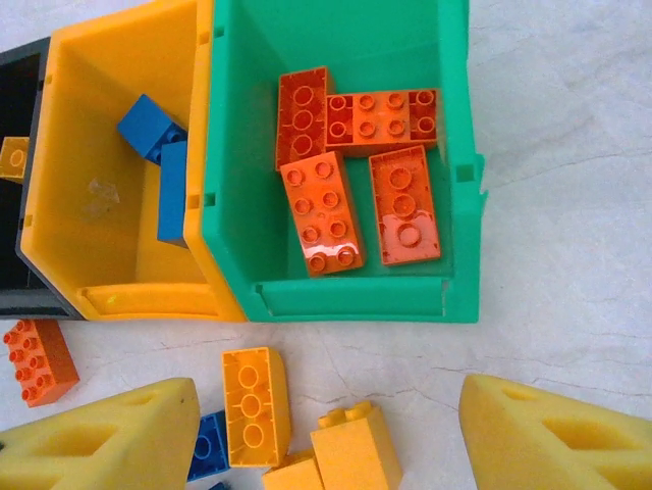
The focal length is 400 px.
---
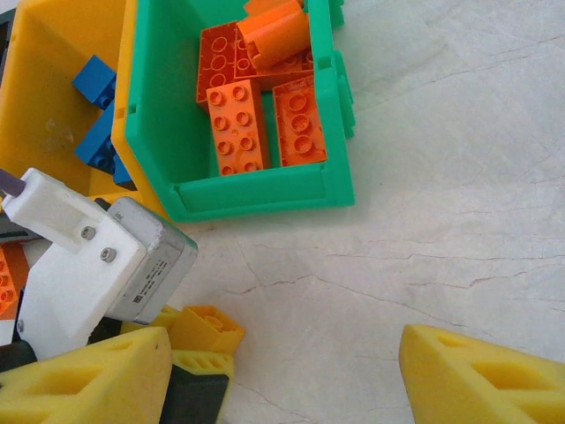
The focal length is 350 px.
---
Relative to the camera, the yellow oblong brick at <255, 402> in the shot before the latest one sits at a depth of 23.1 cm.
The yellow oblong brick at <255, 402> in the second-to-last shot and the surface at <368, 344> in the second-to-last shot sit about 7.4 cm from each other.
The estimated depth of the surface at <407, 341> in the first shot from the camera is 22.4 cm.
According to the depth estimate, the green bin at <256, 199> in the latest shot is 20.7 cm from the camera.
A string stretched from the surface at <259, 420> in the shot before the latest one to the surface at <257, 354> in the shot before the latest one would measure 3.7 cm.
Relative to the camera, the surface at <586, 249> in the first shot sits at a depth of 20.1 cm.
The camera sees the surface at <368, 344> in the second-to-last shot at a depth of 23.1 cm.
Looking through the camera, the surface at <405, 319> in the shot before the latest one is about 19.4 cm away.
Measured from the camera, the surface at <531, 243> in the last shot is 18.4 cm away.
